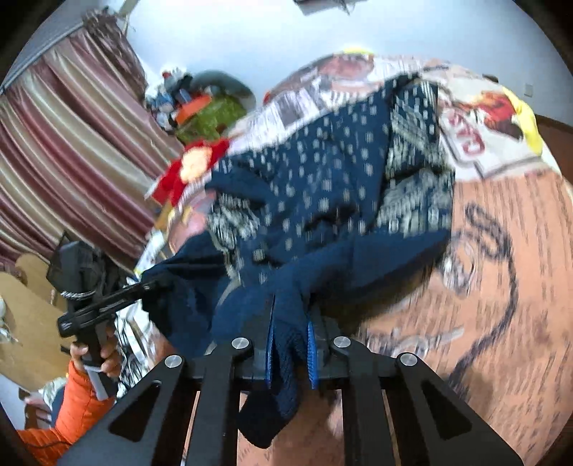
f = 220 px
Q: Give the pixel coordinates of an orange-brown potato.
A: This image doesn't seem to have an orange-brown potato in it.
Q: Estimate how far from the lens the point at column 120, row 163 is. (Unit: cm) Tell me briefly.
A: It's 129.0 cm away.
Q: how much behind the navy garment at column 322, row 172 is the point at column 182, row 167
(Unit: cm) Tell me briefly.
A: It's 37.7 cm deeper.
